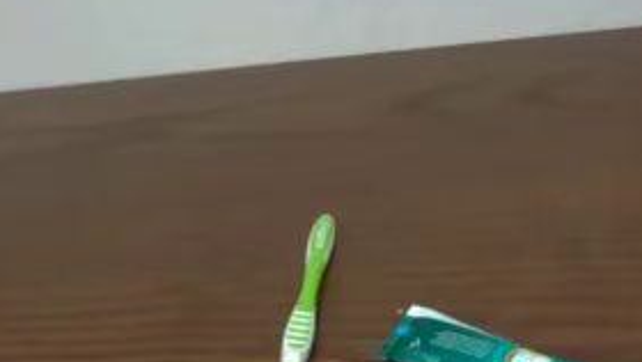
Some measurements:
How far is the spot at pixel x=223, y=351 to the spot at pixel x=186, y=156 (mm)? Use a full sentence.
The real-world distance between the spot at pixel x=223, y=351 and the spot at pixel x=186, y=156 is approximately 197 mm.
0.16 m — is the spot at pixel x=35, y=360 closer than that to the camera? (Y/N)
N
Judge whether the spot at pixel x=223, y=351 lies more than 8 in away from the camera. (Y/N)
Y
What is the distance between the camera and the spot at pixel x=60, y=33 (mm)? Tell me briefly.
The spot at pixel x=60, y=33 sits 636 mm from the camera.
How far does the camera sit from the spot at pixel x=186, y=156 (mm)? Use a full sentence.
The range from the camera to the spot at pixel x=186, y=156 is 521 mm.
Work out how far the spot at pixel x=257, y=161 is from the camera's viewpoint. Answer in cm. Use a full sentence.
From the lens, the spot at pixel x=257, y=161 is about 49.8 cm away.
